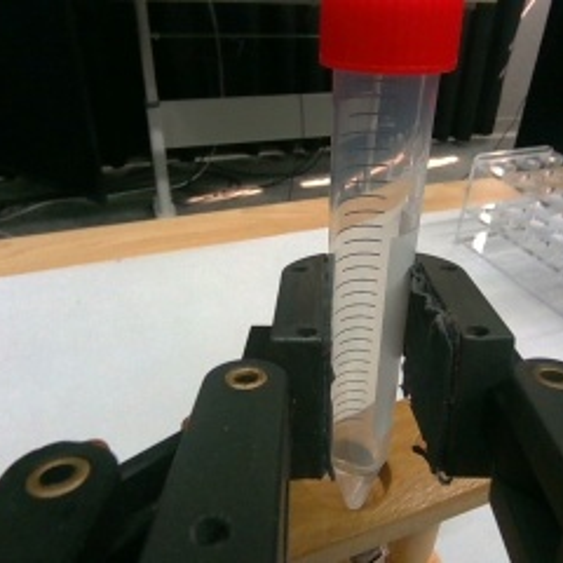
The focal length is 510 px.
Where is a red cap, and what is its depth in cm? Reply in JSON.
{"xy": [385, 36], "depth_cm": 6.4}
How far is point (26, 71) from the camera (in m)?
1.444
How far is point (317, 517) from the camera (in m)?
0.120
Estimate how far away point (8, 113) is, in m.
1.577
